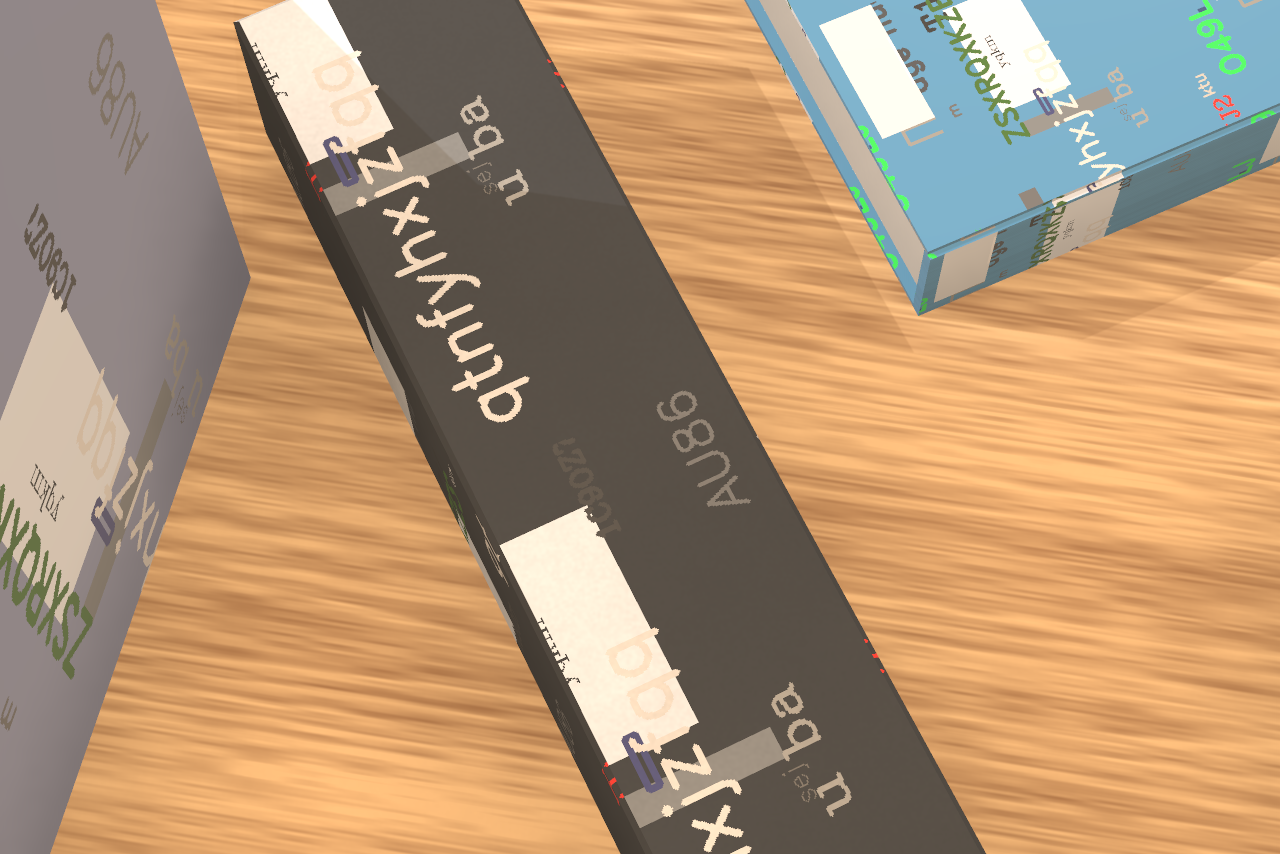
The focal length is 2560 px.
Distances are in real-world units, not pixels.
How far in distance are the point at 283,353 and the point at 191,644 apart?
0.050 m

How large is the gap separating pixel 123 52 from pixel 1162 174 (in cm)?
16.6

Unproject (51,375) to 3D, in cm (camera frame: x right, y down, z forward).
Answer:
(-7.6, -0.7, 33.0)

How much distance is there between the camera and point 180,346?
15.09 inches

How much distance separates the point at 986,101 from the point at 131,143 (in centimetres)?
13.7

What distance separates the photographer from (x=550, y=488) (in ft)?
1.183

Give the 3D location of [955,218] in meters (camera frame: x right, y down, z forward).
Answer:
(0.048, -0.032, 0.393)

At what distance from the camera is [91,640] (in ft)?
1.225

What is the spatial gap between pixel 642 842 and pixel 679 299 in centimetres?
8.0

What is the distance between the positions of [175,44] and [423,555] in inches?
4.00

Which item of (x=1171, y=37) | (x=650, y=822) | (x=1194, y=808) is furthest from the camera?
(x=1171, y=37)

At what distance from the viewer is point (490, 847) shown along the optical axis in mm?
378

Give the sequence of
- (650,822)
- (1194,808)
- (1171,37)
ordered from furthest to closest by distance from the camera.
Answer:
(1171,37)
(1194,808)
(650,822)

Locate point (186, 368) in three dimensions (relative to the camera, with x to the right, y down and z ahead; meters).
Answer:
(-0.069, -0.009, 0.389)

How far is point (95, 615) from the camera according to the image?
372mm

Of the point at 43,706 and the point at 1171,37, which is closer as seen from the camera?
the point at 43,706

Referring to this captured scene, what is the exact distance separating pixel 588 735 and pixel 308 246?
0.109 metres

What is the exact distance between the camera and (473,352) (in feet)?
1.210

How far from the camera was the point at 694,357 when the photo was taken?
0.368 metres

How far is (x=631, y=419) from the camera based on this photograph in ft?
1.196

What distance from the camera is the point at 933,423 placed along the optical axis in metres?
0.403

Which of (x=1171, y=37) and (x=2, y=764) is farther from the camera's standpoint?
(x=1171, y=37)
